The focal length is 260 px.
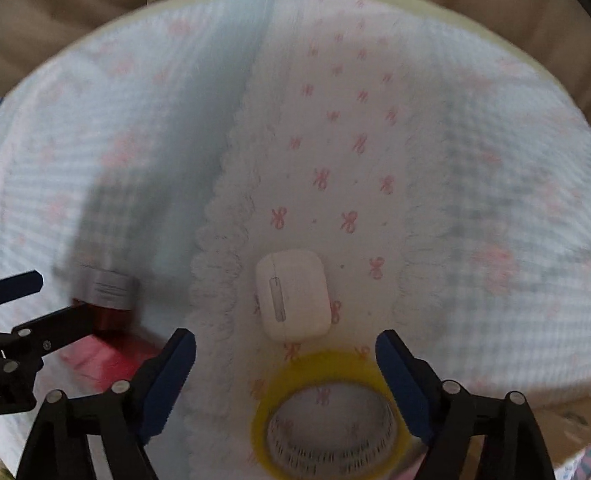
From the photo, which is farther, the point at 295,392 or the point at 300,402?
the point at 300,402

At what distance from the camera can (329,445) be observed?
142 millimetres

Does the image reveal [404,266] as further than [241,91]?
No

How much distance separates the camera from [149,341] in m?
0.162

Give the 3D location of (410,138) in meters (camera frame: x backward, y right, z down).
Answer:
(-0.181, 0.092, -0.082)

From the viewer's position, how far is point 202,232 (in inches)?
6.87

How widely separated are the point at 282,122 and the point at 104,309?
0.189 metres

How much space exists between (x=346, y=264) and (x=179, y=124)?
0.588 feet

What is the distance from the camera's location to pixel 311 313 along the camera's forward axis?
0.494 ft

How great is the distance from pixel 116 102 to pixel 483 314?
1.317ft

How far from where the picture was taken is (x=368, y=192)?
17.4 centimetres

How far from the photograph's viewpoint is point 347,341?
0.156 meters

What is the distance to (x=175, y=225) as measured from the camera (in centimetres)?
17.7

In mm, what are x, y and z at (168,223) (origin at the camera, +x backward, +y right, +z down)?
(-177, -94, -14)

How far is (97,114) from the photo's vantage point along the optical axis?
0.207 m

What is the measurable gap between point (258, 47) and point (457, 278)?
275 millimetres

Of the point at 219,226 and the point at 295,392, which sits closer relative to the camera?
the point at 295,392

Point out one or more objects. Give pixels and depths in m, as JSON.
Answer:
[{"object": "yellow tape roll", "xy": [332, 420], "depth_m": 0.147}]
